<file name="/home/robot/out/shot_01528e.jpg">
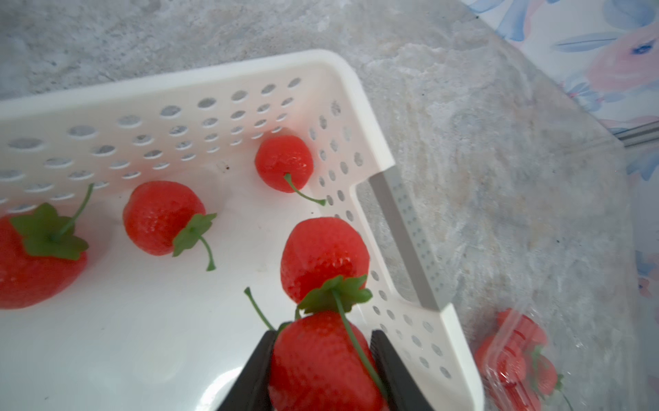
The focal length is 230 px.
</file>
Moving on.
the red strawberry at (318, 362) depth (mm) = 70
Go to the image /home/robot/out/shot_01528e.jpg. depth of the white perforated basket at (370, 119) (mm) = 120
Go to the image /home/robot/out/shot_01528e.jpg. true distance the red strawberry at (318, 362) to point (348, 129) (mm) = 105
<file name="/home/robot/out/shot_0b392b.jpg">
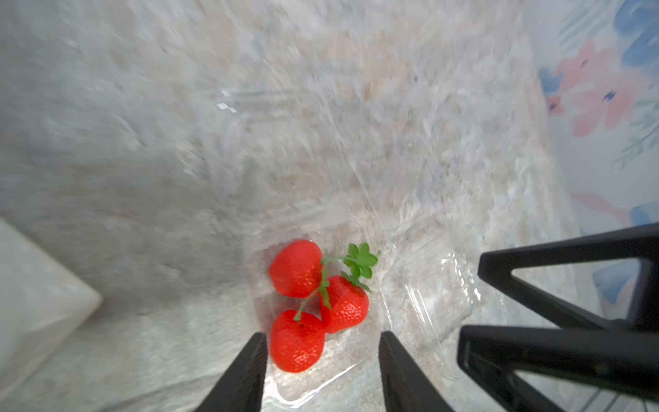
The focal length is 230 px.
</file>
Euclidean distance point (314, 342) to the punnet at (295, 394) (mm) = 55
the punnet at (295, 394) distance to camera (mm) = 177
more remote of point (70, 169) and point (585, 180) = point (585, 180)
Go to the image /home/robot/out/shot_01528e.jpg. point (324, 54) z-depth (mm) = 114
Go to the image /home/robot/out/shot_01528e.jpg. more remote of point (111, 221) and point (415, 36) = point (415, 36)
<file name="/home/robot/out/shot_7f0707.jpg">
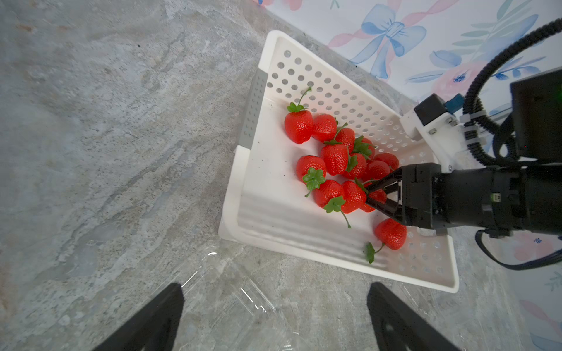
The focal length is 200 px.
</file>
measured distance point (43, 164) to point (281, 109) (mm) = 250
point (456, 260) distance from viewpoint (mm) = 399
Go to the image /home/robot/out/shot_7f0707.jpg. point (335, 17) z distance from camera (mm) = 387
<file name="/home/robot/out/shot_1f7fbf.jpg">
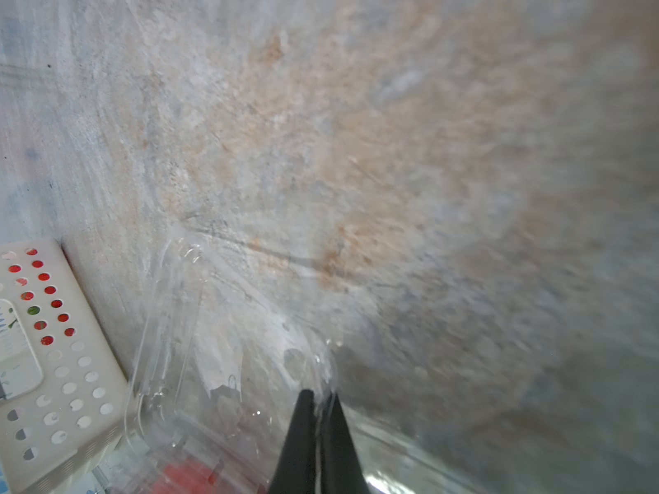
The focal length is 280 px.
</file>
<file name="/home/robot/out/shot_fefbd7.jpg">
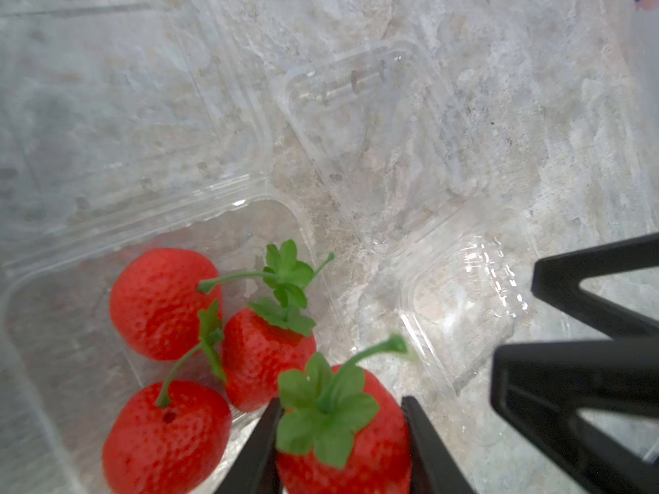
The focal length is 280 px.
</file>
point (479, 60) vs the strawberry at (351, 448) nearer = strawberry at (351, 448)
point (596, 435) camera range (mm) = 51
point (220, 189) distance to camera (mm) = 137
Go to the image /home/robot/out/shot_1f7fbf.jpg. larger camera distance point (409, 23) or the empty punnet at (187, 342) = empty punnet at (187, 342)
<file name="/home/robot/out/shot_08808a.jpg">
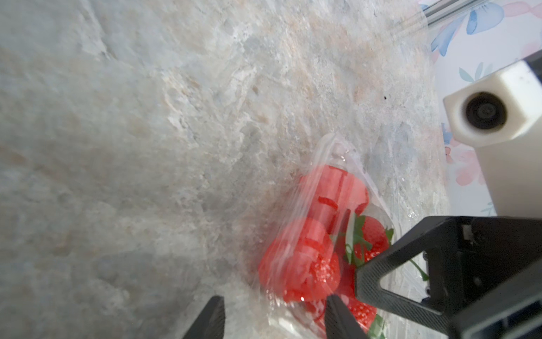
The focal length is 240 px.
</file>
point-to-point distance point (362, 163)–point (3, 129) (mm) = 230
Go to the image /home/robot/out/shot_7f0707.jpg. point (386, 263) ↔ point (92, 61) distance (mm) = 436
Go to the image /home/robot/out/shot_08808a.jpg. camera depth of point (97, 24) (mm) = 94
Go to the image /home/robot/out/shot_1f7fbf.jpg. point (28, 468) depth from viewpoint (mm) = 190
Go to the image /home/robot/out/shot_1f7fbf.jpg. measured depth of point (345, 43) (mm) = 70
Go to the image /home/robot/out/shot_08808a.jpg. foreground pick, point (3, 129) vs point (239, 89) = point (3, 129)
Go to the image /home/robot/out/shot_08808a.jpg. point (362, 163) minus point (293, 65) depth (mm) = 53
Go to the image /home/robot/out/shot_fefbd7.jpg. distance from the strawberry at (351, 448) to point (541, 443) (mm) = 43
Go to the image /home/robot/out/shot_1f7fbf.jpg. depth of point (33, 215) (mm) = 331
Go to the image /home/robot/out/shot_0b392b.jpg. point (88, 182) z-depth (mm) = 148
